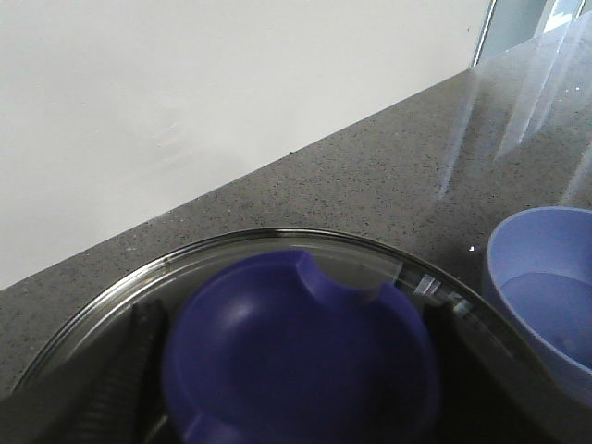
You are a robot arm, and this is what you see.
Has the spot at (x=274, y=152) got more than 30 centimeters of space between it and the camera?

yes

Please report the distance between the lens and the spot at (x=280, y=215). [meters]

roughly 0.426 meters

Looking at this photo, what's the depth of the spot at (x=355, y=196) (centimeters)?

roughly 45.2 centimeters

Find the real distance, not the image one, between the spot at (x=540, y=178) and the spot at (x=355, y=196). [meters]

roughly 0.208 meters

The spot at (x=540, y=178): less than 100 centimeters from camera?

yes

